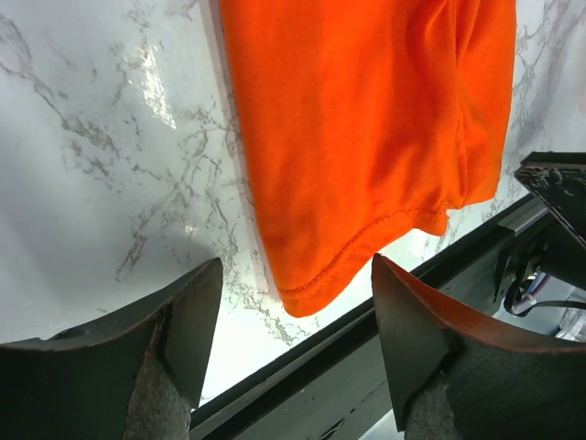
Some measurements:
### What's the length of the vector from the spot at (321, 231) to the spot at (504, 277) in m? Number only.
0.289

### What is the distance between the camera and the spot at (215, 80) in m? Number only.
0.122

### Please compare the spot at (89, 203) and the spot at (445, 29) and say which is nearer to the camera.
spot at (89, 203)

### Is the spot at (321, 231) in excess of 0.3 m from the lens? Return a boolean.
false

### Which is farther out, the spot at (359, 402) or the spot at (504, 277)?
spot at (504, 277)

